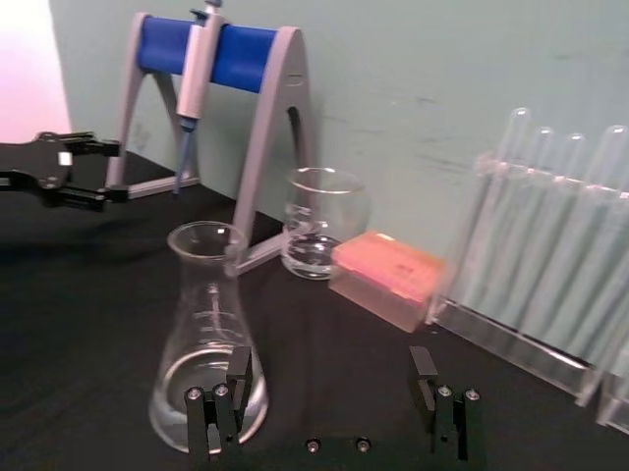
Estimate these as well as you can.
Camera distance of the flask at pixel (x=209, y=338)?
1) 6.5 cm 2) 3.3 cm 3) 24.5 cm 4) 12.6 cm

3

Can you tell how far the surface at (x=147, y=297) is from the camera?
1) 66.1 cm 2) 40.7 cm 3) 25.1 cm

2

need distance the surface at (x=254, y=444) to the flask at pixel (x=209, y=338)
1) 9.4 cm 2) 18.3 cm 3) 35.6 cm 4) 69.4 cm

1

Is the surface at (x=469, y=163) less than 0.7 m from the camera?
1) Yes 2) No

1

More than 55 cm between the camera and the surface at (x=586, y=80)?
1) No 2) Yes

1

